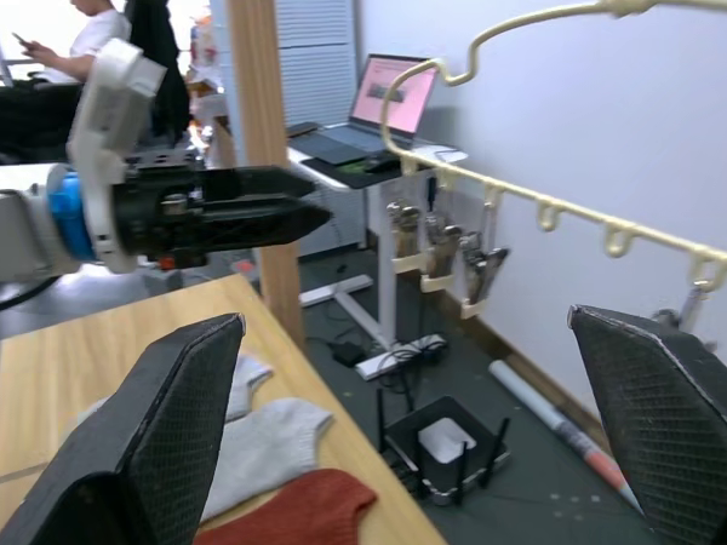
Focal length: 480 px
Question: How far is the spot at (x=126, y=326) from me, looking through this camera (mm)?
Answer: Around 597 mm.

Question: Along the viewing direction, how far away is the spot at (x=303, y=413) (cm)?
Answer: Around 45 cm.

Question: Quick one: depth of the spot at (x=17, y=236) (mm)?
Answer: Around 231 mm.

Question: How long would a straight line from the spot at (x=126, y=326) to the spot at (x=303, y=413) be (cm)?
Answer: Around 29 cm.

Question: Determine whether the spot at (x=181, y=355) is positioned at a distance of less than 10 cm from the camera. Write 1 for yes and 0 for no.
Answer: 1

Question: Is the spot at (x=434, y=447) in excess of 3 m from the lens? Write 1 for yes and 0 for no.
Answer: 0

